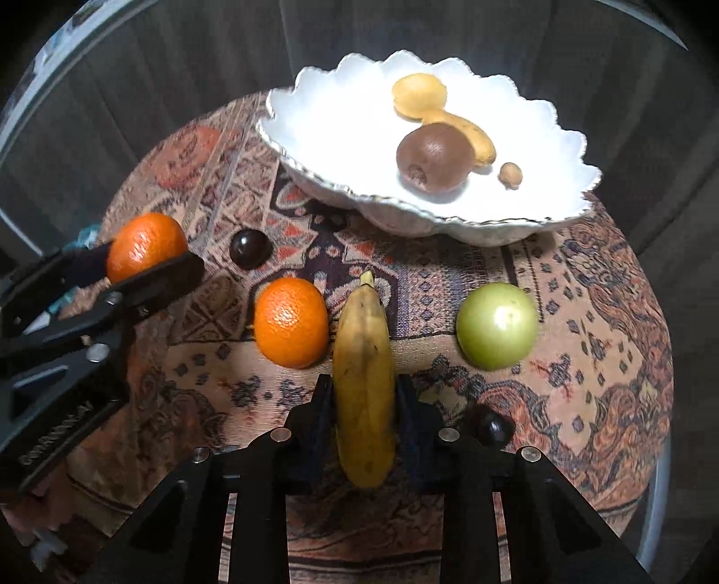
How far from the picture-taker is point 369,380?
0.103 meters

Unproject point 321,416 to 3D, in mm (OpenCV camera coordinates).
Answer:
(-15, 37, 88)

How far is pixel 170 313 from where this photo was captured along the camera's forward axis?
6.60 inches

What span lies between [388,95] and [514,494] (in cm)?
34.4

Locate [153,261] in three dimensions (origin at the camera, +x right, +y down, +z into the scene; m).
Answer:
(-0.088, -0.019, 0.089)

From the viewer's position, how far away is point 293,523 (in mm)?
115

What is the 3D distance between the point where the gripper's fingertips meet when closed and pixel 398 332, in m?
0.045

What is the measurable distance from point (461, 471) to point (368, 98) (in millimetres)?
326

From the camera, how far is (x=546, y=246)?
0.178 meters

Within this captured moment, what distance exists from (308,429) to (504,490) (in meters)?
0.065

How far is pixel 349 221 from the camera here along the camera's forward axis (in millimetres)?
197

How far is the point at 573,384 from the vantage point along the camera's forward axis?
0.447 feet

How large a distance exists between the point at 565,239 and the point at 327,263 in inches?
7.89

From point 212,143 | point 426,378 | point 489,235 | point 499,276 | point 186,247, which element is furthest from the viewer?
point 212,143

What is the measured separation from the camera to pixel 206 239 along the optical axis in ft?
0.640

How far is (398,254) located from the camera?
186 millimetres

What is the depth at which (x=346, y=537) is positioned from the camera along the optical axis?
11.2 centimetres

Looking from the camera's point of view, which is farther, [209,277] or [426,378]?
[209,277]

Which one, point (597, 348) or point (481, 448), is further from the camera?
point (597, 348)

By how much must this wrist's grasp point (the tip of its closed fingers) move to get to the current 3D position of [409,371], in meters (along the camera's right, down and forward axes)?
(0.025, 0.000, 0.025)

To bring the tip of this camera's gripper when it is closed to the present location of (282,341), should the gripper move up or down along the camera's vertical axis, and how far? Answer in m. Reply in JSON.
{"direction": "up", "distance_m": 0.021}

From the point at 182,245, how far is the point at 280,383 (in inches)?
3.62

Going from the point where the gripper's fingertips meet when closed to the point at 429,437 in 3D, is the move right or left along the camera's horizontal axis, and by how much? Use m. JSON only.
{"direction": "right", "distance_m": 0.019}

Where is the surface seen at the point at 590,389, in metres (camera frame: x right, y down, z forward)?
(0.154, 0.055, 0.136)

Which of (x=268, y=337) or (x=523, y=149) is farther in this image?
(x=523, y=149)

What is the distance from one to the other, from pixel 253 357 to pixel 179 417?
6.8 centimetres

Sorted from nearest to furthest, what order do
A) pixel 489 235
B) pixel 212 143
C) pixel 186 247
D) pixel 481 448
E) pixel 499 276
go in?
pixel 481 448 → pixel 186 247 → pixel 489 235 → pixel 499 276 → pixel 212 143
